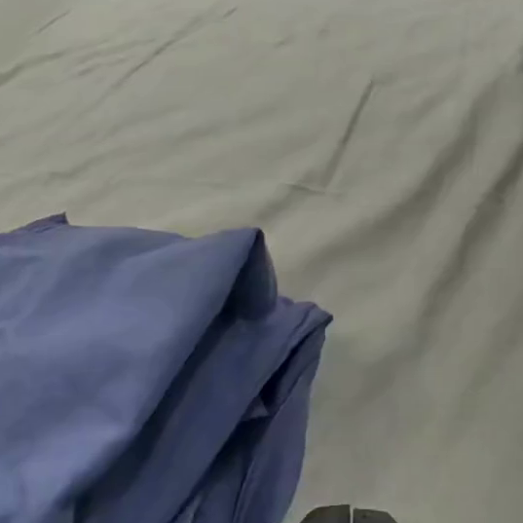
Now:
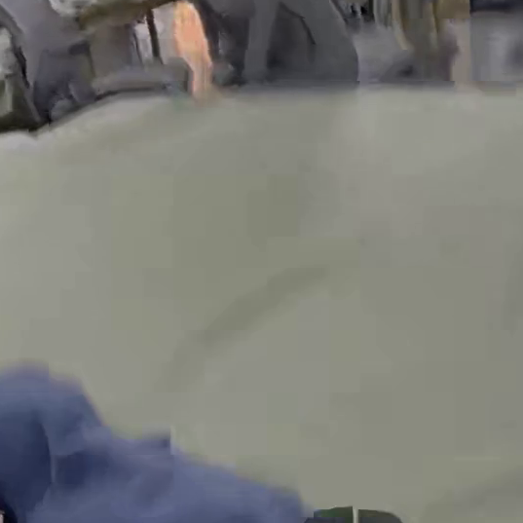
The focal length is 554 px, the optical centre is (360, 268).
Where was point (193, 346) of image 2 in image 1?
out of view
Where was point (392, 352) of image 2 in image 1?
[29, 120]
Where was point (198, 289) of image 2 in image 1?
out of view
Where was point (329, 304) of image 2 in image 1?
[6, 99]
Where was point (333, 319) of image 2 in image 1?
[3, 108]
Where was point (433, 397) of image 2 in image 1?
[38, 141]
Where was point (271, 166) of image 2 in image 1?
[26, 16]
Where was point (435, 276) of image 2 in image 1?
[92, 66]
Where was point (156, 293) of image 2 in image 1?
out of view
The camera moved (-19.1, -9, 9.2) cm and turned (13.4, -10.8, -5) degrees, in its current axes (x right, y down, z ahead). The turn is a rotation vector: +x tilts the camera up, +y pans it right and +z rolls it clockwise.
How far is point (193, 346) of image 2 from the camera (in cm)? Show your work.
In image 1: out of view, so can't triangulate
Estimated depth ≈ 34.9 cm
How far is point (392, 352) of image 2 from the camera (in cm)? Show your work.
In image 1: (29, 120)
Lens distortion: too large to triangulate
Estimated depth ≈ 33.3 cm
